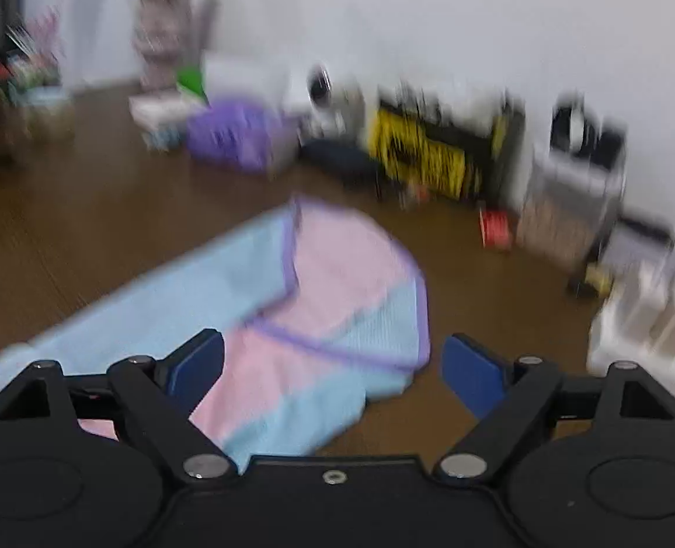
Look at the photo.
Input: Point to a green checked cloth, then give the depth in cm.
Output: No green checked cloth in view.
Input: Point to the garment, then give the depth in cm.
Output: (334, 288), 40 cm
Input: Report the depth value at the point at (497, 29). Give it in cm. No need to be exact.
Output: Around 50 cm.
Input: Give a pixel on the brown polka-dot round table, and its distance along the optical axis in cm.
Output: No brown polka-dot round table in this image.
Input: distance camera the point at (538, 10)
Give it in cm. No need to be exact.
Output: Around 45 cm.
